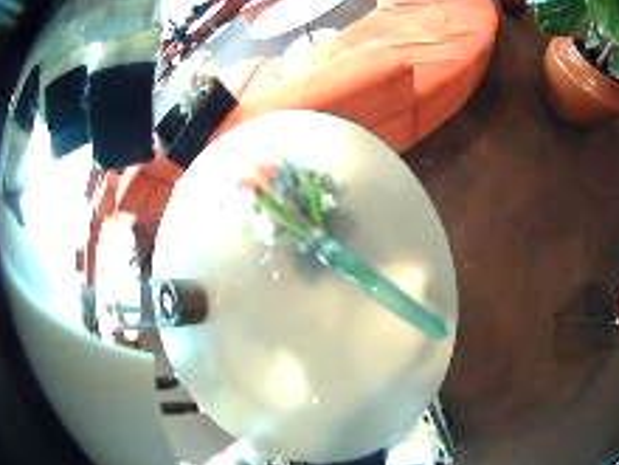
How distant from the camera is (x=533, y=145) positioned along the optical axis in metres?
0.723

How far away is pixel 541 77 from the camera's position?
650mm

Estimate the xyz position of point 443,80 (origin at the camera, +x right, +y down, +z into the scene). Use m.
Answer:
(0.568, -0.701, 0.673)

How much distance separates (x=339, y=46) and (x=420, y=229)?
4.243 ft

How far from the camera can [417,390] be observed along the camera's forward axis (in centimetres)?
30.0

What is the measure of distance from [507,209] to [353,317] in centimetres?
109.2

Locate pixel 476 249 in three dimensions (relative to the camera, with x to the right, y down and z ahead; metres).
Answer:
(0.849, 0.115, 0.867)

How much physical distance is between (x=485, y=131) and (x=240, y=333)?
1.537 metres

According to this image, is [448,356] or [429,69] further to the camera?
[429,69]

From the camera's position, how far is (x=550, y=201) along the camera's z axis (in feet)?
2.171

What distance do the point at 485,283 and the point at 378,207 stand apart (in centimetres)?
93.3

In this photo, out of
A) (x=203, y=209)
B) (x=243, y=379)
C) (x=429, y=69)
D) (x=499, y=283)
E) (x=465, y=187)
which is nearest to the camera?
(x=243, y=379)

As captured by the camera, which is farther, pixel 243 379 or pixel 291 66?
pixel 291 66

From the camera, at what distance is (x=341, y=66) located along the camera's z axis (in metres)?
0.637

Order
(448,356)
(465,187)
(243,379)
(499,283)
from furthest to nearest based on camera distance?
(465,187) → (499,283) → (243,379) → (448,356)

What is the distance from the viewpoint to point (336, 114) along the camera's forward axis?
702 mm

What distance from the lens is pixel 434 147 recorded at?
1034 mm

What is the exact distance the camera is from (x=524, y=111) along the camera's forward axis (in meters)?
0.747

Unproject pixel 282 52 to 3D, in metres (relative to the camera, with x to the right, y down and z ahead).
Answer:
(-0.487, -2.134, 2.089)

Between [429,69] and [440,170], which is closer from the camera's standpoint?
[429,69]

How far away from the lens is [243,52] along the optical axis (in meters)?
2.498

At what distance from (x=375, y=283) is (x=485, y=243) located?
0.948m

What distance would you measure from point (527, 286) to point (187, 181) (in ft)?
5.210
